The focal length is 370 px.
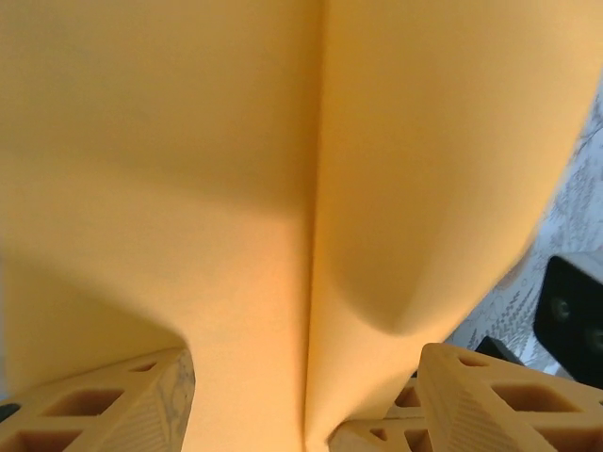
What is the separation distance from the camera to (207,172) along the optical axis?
79 millimetres

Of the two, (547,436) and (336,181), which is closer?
(547,436)

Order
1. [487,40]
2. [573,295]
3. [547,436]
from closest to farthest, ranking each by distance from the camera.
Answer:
1. [547,436]
2. [487,40]
3. [573,295]

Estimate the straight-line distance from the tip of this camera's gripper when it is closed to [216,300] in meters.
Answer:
0.028

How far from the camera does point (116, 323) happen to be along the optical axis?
0.262ft

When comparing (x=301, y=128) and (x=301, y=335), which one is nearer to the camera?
(x=301, y=128)

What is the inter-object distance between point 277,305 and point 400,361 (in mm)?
54

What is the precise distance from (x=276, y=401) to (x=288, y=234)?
63 mm

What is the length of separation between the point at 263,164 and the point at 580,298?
133mm

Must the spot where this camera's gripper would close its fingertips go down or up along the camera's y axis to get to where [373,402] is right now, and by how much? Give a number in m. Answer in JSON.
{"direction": "down", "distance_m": 0.030}

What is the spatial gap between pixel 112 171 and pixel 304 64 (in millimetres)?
47

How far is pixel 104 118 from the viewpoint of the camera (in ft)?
0.210

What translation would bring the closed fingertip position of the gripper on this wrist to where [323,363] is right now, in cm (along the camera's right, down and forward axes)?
(0.7, 1.0, 2.8)

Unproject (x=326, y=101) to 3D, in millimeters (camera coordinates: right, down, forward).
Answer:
(7, -30, 89)

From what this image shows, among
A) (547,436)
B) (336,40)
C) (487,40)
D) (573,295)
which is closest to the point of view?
(547,436)

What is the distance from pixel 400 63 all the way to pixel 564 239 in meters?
0.222

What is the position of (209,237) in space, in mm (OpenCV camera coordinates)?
(-20, 3, 86)

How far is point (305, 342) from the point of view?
0.122 meters

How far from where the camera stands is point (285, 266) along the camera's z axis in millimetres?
103

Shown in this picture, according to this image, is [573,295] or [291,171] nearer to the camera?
[291,171]

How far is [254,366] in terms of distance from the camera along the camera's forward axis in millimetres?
112

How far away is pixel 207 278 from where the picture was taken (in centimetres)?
9.0

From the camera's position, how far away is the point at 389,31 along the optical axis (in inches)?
3.50

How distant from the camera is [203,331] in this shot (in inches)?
3.75

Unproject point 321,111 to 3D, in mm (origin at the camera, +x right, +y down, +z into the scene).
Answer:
(6, -28, 90)

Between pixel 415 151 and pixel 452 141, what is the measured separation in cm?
1.6

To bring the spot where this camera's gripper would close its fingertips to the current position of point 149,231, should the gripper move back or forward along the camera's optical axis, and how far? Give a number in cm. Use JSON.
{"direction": "back", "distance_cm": 1.7}
